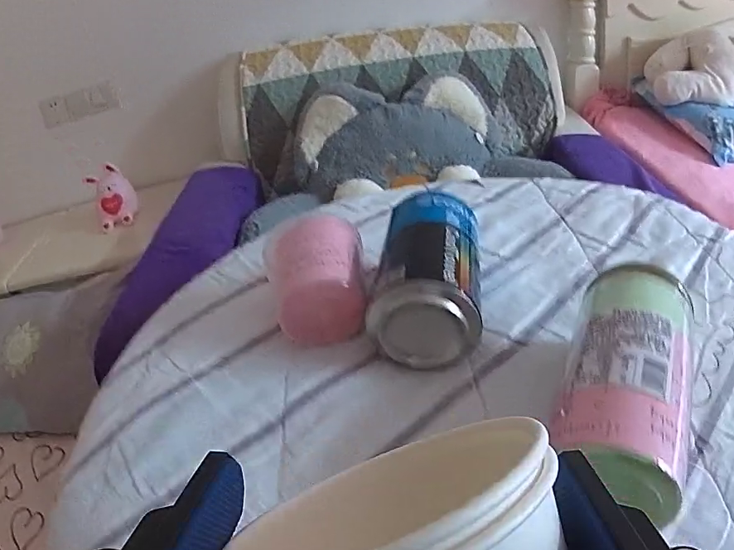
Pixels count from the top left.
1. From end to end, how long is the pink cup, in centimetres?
~8.4 centimeters.
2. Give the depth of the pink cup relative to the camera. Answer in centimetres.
~30.0 centimeters.
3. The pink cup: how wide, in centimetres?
~5.5 centimeters.
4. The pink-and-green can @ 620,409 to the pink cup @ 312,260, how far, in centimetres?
~19.4 centimeters.
